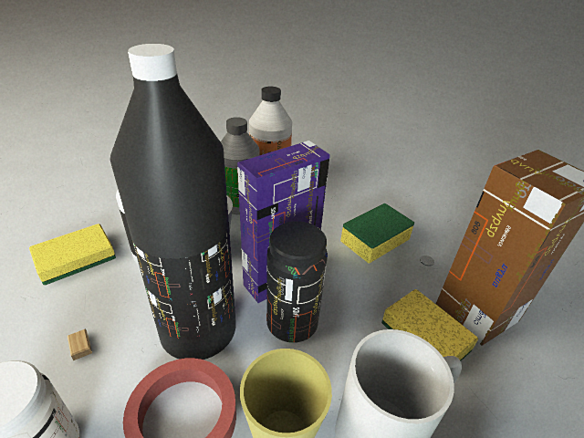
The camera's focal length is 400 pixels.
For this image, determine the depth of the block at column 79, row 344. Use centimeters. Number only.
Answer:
42.7
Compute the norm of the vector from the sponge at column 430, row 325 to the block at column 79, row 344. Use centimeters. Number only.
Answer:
38.7
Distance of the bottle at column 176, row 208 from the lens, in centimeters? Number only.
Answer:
30.3
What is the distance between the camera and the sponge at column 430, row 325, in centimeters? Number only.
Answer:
45.0
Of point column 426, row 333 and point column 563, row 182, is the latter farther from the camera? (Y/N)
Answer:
N
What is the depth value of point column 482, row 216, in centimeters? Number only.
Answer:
40.8
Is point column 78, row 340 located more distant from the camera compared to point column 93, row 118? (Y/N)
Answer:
N
